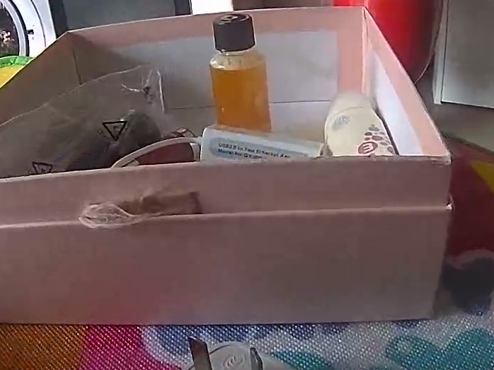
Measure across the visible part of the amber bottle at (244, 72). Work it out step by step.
Real size: about 2.9 cm
Endpoints: (210, 77), (266, 70)
Size in pixels = sqrt((266 - 210)^2 + (77 - 70)^2) = 56 px
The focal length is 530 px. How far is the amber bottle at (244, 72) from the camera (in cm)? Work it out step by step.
Depth = focal length * real size / size in pixels = 530 * 2.9 / 56 = 27.4 cm
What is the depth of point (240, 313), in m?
0.191
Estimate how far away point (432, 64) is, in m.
1.465
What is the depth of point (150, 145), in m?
0.262
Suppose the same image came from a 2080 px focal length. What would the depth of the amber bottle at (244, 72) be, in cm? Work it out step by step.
Depth = focal length * real size / size in pixels = 2080 * 2.9 / 56 = 107.7 cm
